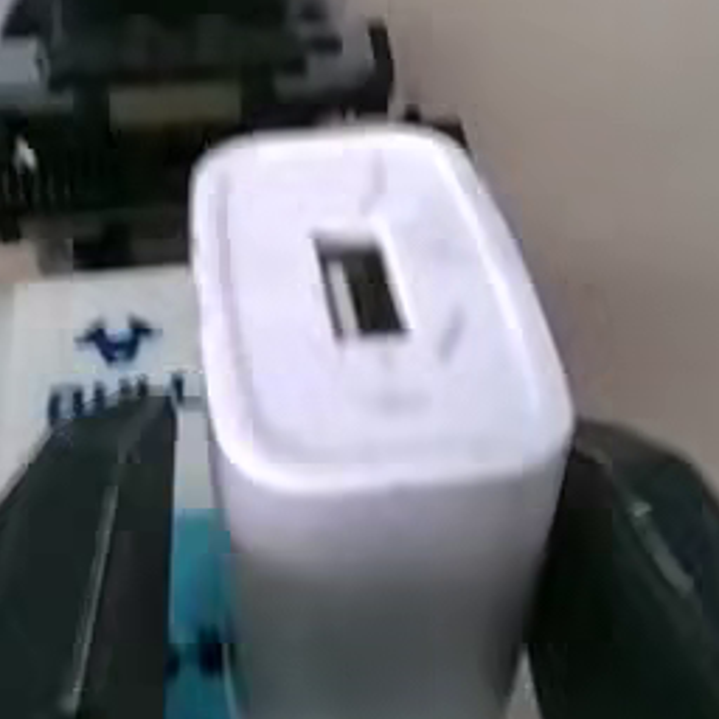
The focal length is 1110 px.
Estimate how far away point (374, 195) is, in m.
0.09
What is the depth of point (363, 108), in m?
0.17
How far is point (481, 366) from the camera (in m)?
0.08
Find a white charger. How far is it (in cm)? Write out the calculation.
Pixel: (394, 419)
Edges: (216, 490), (563, 458)
Size in the image = √((563 − 216)² + (490 − 458)²) = 348 px
True size ≈ 2.4 cm
Distance = focal length × true size ÷ size in the image = 1110 × 2.4 ÷ 348 = 7.7 cm
